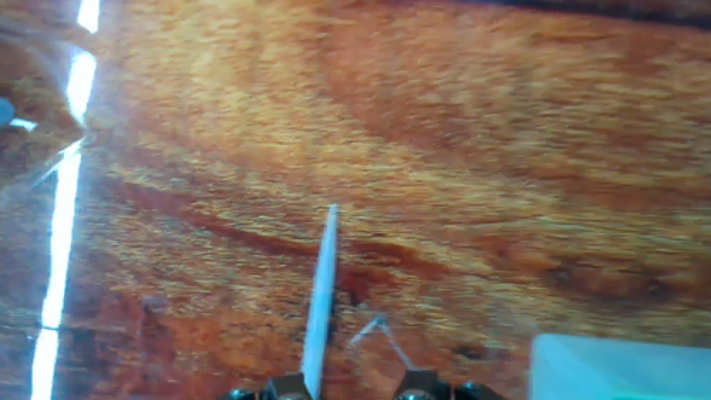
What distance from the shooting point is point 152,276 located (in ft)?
1.143

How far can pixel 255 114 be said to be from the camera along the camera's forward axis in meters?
0.348

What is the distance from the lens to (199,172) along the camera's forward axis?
1.143 ft

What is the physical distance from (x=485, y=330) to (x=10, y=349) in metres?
0.256

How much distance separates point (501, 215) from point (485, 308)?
0.051 meters

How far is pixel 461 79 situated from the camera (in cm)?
34.7

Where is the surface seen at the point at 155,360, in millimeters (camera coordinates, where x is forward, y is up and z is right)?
(348, -87, -108)

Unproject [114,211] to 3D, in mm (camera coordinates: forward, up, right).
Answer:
(349, -6, -130)

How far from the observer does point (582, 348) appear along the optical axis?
0.310 m

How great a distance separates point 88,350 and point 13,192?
9.4cm

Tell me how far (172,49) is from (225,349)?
164 millimetres

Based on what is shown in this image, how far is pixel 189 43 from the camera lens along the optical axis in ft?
1.144

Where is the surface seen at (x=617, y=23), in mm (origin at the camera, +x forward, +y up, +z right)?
(346, 95, 141)

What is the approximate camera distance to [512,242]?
0.346m

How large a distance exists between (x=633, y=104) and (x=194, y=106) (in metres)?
0.237

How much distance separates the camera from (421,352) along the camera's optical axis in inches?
13.65

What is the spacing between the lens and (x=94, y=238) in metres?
0.349
